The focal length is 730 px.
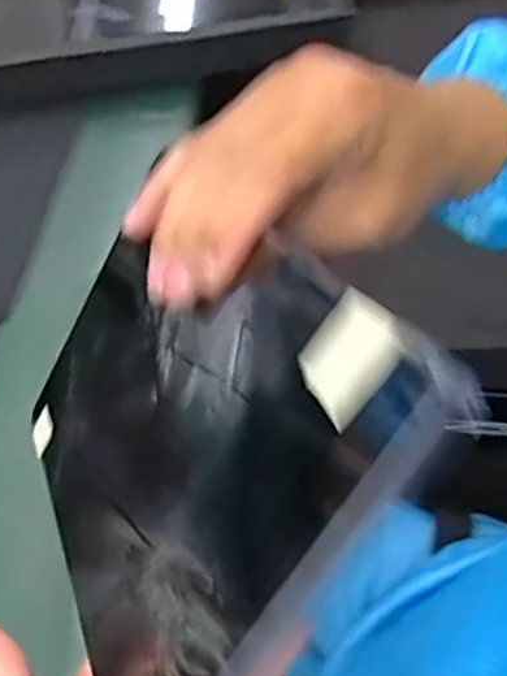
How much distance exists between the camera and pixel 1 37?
603mm

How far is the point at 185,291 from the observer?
291mm

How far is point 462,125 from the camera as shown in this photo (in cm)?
33.3

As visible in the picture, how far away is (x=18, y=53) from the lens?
1.946ft

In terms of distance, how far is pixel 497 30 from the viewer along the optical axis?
37.3cm

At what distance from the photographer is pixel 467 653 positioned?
0.384 metres

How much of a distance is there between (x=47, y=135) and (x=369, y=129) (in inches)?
13.36

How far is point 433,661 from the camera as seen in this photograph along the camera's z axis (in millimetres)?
402

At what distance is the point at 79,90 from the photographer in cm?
57.8

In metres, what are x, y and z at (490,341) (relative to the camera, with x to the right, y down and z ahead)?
(0.177, 0.008, 0.598)

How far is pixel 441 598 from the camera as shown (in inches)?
17.72

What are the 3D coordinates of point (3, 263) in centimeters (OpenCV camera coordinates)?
(-19.8, -5.7, 57.6)

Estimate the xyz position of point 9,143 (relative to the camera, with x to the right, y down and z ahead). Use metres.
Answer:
(-0.182, -0.140, 0.557)
